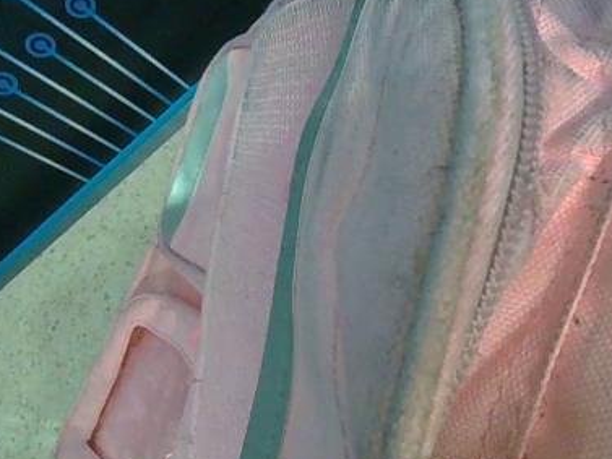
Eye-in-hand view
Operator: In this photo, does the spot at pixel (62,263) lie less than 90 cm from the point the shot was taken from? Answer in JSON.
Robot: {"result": true}
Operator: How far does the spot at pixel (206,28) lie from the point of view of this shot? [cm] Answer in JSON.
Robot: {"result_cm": 46.5}
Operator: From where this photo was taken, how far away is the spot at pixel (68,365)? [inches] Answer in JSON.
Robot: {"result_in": 17.7}
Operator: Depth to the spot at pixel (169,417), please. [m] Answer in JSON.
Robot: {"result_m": 0.325}
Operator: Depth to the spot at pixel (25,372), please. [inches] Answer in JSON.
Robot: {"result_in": 18.5}
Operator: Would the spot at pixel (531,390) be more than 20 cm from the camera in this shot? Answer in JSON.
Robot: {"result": false}
